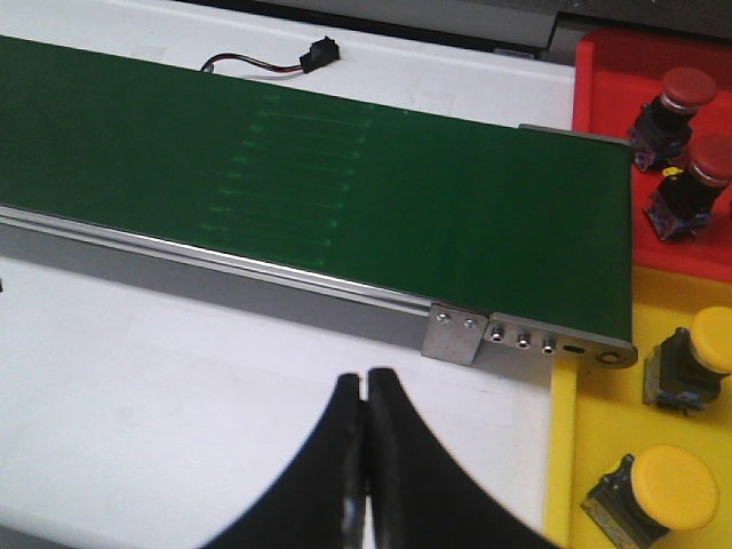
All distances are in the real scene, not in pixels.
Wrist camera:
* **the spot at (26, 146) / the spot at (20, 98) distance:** 2.0 inches
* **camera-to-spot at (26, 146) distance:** 15.1 inches
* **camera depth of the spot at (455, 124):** 15.5 inches
